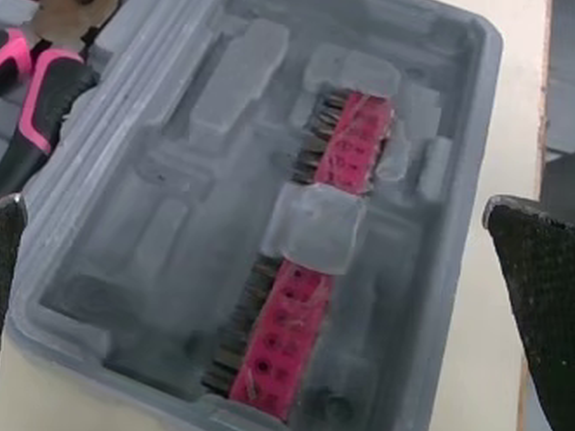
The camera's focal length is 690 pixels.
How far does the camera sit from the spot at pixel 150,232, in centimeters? 21.8 centimeters
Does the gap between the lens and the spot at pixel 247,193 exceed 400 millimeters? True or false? false
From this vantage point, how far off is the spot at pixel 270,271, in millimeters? 214 millimeters
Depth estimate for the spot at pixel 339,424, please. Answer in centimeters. 19.9 centimeters
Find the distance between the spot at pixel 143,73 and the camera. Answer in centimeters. 24.4 centimeters
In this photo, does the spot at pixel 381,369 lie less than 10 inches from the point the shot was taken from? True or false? true
